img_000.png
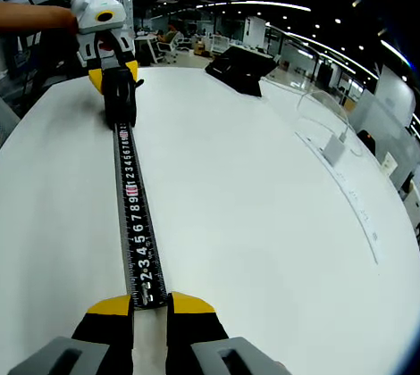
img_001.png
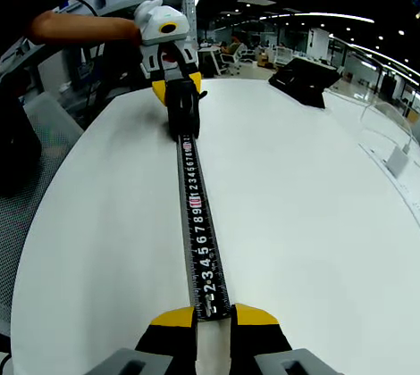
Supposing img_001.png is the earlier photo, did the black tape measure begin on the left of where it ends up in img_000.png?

No

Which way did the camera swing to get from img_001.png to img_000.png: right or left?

Right

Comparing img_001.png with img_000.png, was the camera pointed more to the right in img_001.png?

No

